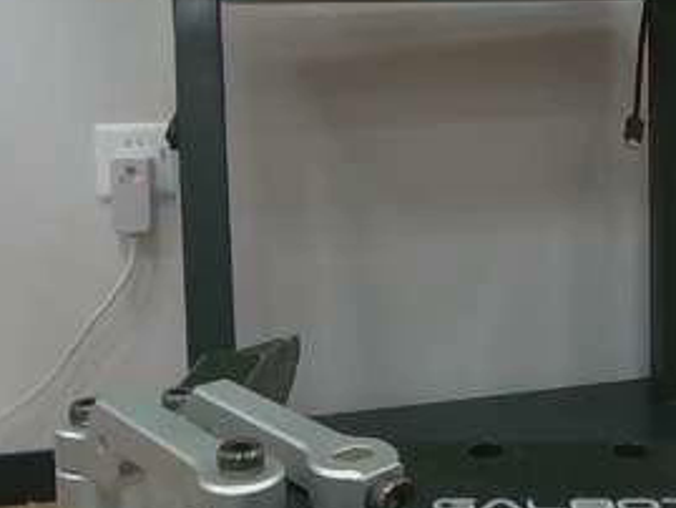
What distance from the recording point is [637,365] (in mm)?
1252

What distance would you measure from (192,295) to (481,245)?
0.438 m

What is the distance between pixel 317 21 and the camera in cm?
113.3

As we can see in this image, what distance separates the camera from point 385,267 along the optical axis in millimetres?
1201

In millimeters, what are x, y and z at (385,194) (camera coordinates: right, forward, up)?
(59, 1182, 71)

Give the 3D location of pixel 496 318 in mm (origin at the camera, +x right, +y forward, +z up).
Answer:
(198, 1226, -80)

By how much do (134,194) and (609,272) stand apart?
57.9 centimetres

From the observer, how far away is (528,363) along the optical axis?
1.241 m

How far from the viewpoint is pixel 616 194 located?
120.2cm

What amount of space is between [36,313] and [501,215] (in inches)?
21.52

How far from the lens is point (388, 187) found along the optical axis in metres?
1.181

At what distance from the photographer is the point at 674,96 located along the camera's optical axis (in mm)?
1061

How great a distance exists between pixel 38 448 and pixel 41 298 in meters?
0.169

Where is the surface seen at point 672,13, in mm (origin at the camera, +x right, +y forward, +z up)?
(373, 1042, 267)

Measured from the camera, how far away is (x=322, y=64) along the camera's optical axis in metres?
1.144

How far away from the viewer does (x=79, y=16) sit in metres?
1.118

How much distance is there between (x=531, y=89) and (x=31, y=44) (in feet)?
1.876

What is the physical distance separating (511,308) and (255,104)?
40.0 centimetres
